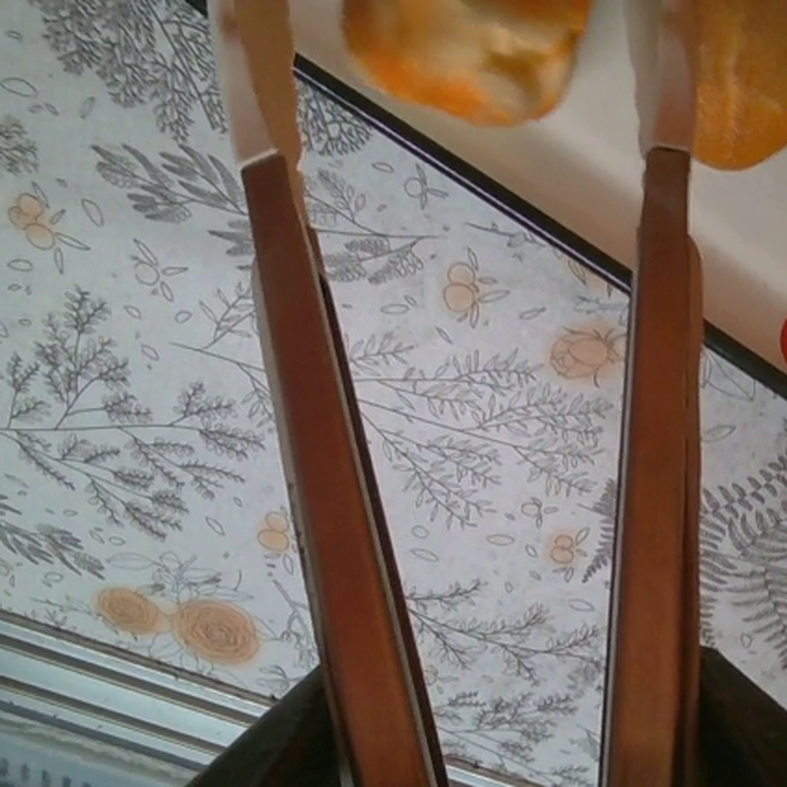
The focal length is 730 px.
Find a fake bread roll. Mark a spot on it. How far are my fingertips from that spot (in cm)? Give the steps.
Where the fingertips would meet: at (515, 686), depth: about 9.6 cm
Fake bread roll: at (487, 58), depth: about 16.0 cm
Ahead = object depth - fingertip depth = 16.0 - 9.6 = 6.4 cm
Right of the fingertips: about -0.5 cm
Down from the fingertips: about -11.8 cm
Straight-line distance = sqrt(ahead^2 + right^2 + down^2) = sqrt(6.4^2 + (-0.5)^2 + (-11.8)^2) = 13.4 cm
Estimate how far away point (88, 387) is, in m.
0.266
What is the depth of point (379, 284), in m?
0.235
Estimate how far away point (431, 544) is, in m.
0.286
